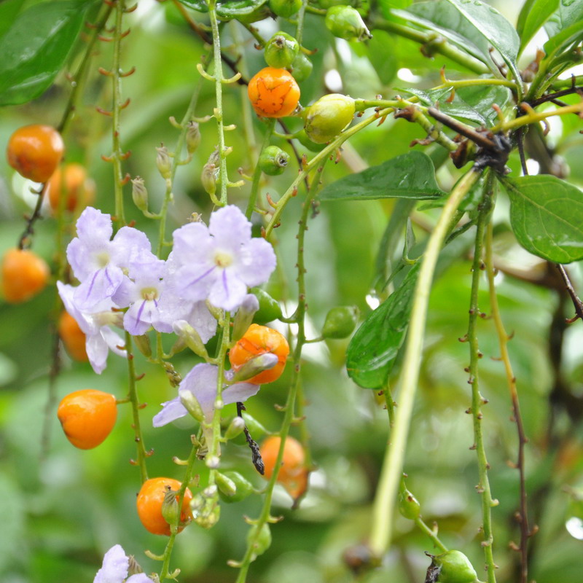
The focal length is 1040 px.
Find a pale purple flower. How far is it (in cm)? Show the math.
Location: (202, 394)
Opposite edges: (154, 416), (258, 385)
Apparent size = √((258 − 154)² + (416 − 385)²) = 109 px
Actual size ≈ 1.9 cm
Distance from the camera = focal length × actual size ÷ apparent size = 1040 × 1.9 ÷ 109 = 18.1 cm
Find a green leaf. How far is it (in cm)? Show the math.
Location: (381, 337)
Opposite edges: (358, 383), (419, 262)
Apparent size = √((419 − 358)² + (383 − 262)²) = 136 px
Actual size ≈ 2.4 cm
Distance from the camera = focal length × actual size ÷ apparent size = 1040 × 2.4 ÷ 136 = 18.4 cm
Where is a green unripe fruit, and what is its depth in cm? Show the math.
Location: (329, 117)
Opposite edges: (307, 136), (350, 97)
Apparent size = √((350 − 307)² + (136 − 97)²) = 58 px
Actual size ≈ 1.0 cm
Distance from the camera = focal length × actual size ÷ apparent size = 1040 × 1.0 ÷ 58 = 17.9 cm
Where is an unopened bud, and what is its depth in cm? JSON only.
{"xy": [244, 316], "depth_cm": 17.1}
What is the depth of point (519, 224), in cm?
19.4
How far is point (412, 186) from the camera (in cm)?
20.1
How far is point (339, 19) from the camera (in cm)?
20.0
